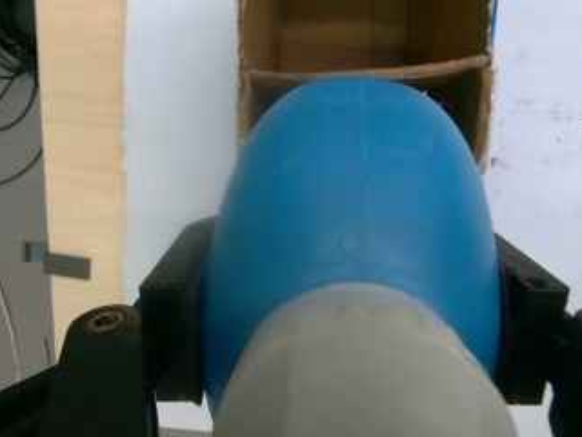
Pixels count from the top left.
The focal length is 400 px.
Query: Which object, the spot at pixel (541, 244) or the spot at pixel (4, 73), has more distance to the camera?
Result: spot at pixel (4, 73)
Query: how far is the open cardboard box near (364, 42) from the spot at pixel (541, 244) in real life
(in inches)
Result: 8.6
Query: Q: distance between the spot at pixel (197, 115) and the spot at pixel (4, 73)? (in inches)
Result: 38.8
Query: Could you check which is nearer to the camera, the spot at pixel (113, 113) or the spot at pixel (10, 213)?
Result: spot at pixel (113, 113)
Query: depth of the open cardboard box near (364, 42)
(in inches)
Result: 12.0
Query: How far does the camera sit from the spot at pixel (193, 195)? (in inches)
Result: 13.3
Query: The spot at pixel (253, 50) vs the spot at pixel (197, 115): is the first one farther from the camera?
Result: No
